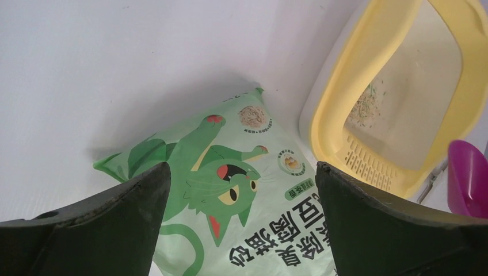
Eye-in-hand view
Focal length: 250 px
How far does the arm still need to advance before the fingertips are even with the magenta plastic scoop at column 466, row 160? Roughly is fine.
4 in
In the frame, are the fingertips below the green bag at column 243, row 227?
no
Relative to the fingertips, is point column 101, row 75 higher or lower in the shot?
higher
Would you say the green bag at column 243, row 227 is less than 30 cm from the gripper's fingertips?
yes
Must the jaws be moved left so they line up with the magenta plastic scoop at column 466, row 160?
no
